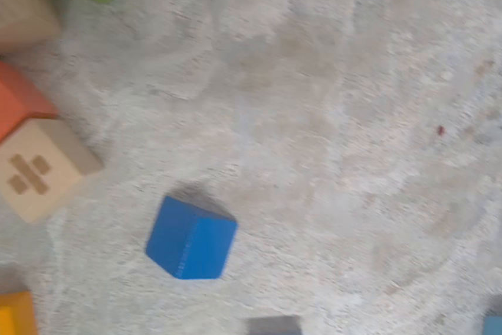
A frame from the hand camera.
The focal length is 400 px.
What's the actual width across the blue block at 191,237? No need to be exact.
~0.04 metres.
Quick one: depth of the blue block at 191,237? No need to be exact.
~0.18 metres.
